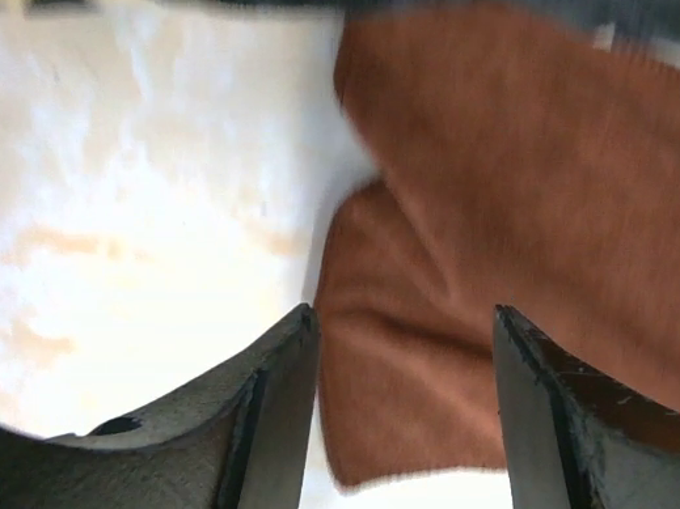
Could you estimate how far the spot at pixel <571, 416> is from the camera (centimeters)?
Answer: 7.8cm
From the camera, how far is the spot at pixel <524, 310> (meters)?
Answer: 0.242m
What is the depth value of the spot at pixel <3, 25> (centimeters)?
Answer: 25.3cm
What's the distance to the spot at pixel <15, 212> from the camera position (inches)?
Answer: 10.7in
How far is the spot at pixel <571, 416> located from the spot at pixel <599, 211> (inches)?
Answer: 6.8in
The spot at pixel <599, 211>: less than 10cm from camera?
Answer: nope
